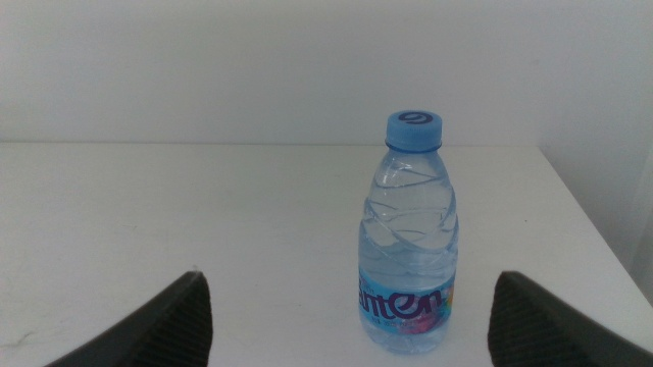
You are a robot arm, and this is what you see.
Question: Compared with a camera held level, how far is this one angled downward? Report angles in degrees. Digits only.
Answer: 27

